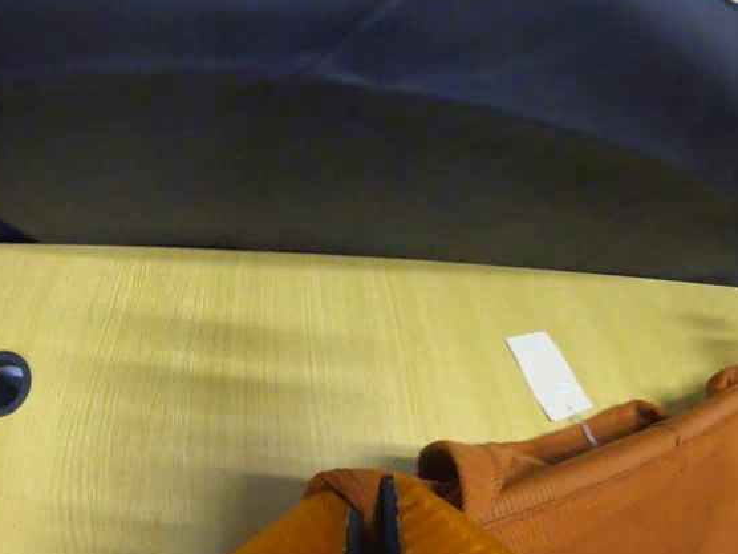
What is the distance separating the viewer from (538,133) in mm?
262

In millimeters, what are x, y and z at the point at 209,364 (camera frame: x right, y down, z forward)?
(-120, 73, 296)

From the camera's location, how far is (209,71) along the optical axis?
7.93 inches

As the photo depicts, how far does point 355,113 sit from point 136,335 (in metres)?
0.25

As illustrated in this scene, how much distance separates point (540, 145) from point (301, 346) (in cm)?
24.7

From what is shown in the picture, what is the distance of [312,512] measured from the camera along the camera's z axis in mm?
113

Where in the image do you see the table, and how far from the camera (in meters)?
[133,405], 0.255 meters

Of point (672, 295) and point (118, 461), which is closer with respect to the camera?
point (118, 461)

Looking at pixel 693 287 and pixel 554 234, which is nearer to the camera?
pixel 554 234

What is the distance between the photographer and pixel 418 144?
26.4cm

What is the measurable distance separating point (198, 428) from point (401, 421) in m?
0.14

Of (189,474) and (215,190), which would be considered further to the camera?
(215,190)

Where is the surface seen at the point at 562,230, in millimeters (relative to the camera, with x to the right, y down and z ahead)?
(174, -50, 355)

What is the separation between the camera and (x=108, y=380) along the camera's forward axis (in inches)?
10.38

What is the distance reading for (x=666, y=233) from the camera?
37.4cm

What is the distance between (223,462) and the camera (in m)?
0.24

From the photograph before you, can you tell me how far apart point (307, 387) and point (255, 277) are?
0.13m

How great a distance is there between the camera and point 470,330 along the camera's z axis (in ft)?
1.20
